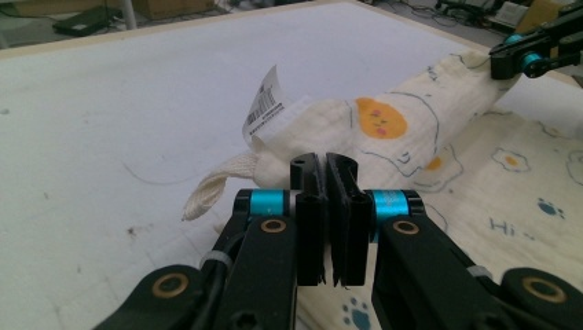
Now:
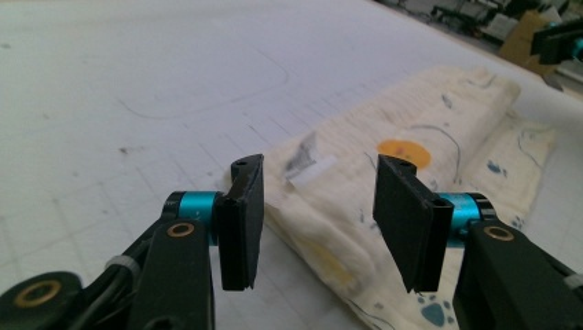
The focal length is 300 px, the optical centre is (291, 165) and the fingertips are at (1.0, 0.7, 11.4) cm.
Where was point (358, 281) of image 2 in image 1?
out of view
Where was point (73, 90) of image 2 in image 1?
[75, 158]
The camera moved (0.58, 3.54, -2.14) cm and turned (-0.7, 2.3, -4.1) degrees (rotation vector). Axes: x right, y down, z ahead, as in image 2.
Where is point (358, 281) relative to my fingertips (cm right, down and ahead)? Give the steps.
Same point in image 1: out of view, so can't triangulate
Estimated depth ≈ 13.5 cm
Right of the camera = (x − centre x) × depth ÷ focal length = (358 − 291) × 13.5 ÷ 300 = 3.0 cm
Down from the camera = (y − centre y) × depth ÷ focal length = (281 − 165) × 13.5 ÷ 300 = 5.2 cm
Offset = (right, down, depth) − fingertips = (3.0, 5.2, 13.5) − (1.0, 0.7, 11.4) = (2.0, 4.5, 2.1) cm
Is that point where the fingertips would close? no
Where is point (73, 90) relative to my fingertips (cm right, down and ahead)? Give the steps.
Same point in image 1: (75, 158)
Lens distortion: small
With the camera's turn undone = (75, 158) rotated by (0.7, -2.3, 4.1) degrees = (57, 138)
Shift in y = 138 − 90 = 48 px
Pixels from centre = 138 − 165 = -27 px
Depth = (focal length × move down − pixels from centre × move ahead) ÷ shift = (300 × 3.54 − (-27) × (-2.14)) ÷ 48 = (1062 − 57.78) ÷ 48 = 1004.22 ÷ 48 = 20.9 cm
Right of the camera ≈ -15.4 cm
Down from the camera ≈ -5.3 cm
Offset = (right, down, depth) − fingertips = (-15.4, -5.3, 20.9) − (1.0, 0.7, 11.4) = (-16.4, -6.0, 9.5) cm
Is that point where the fingertips would close? no
